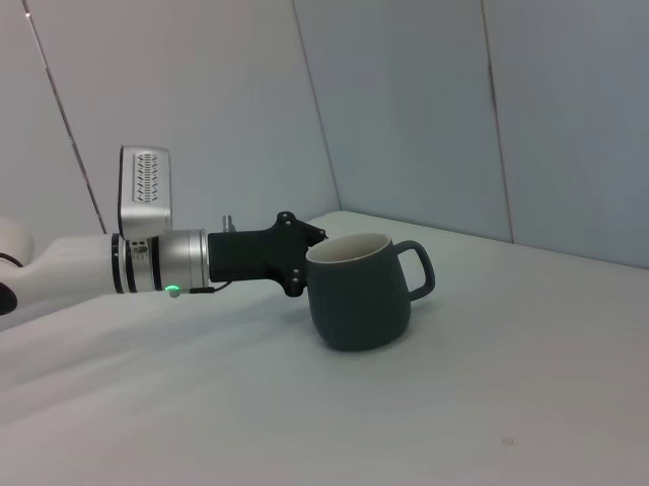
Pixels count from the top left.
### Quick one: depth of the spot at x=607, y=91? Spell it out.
Fifty-five centimetres.

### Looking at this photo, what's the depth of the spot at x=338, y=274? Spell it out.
Fifty-four centimetres.

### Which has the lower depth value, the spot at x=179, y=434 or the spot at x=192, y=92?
The spot at x=179, y=434.

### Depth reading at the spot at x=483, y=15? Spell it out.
Sixty-five centimetres.

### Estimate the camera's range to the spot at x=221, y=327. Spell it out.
Sixty-seven centimetres.

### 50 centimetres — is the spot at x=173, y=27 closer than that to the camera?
No.

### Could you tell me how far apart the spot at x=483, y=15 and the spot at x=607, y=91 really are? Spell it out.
Seventeen centimetres.

